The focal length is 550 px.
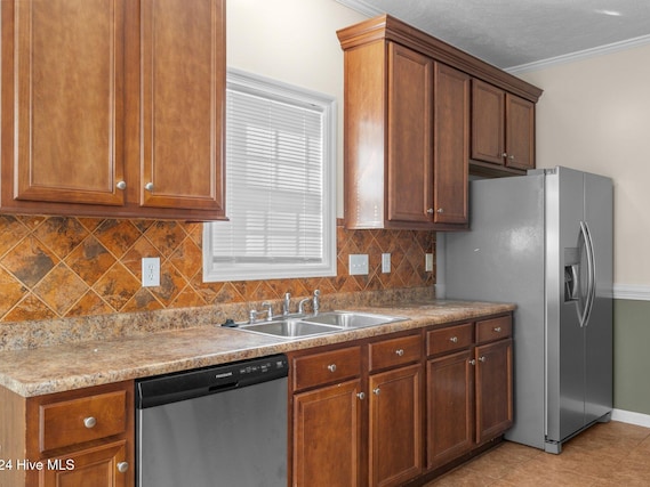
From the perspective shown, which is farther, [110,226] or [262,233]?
[262,233]

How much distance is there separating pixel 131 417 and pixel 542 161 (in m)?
3.80

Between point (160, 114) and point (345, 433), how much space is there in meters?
1.54

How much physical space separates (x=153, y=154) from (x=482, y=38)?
279 centimetres

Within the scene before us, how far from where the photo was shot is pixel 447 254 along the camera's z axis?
3.92 metres

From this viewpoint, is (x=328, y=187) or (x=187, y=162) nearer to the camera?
(x=187, y=162)

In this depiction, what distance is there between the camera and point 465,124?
3603 millimetres

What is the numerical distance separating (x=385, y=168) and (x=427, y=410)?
52.6 inches

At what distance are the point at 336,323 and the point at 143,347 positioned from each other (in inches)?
48.8

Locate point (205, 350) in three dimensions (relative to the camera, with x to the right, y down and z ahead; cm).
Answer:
(-43, 39, 200)

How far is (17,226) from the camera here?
2046 mm

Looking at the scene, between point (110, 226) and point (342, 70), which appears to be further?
point (342, 70)

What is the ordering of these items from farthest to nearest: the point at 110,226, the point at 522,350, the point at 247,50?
the point at 522,350, the point at 247,50, the point at 110,226

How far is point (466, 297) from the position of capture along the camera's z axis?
12.4 ft

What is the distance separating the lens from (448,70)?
3479mm

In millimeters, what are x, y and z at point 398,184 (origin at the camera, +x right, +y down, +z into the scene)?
(421, -342, 3154)

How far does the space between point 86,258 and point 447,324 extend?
186 cm

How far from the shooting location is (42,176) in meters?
1.79

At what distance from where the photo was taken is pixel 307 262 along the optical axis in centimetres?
317

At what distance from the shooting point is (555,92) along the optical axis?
4343 millimetres

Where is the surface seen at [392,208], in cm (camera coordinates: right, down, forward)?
(38, -20, 312)

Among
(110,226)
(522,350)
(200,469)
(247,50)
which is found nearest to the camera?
(200,469)

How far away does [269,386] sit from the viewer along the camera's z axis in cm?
208
